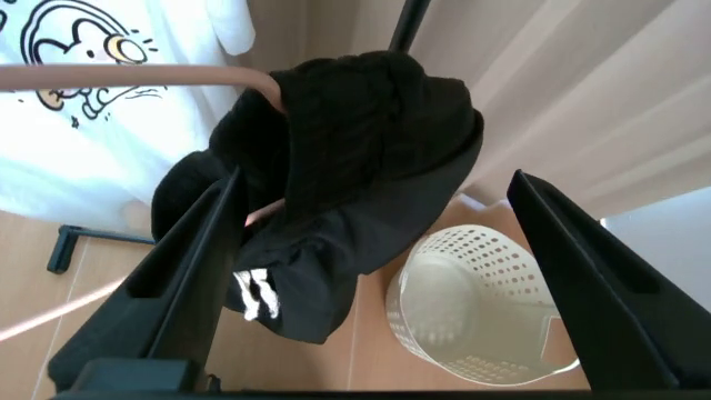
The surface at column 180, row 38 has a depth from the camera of 20in.
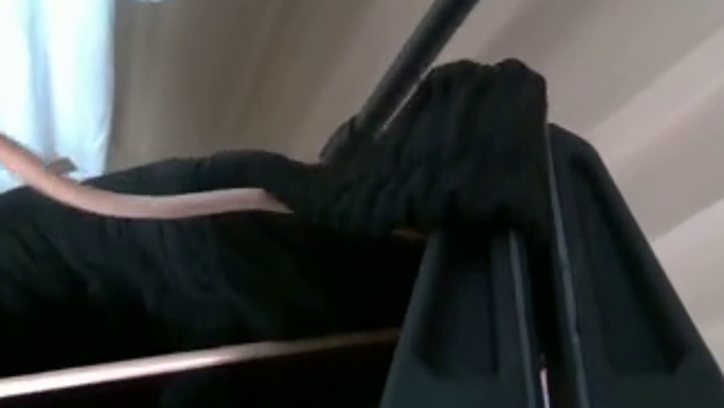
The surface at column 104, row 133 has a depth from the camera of 34in.
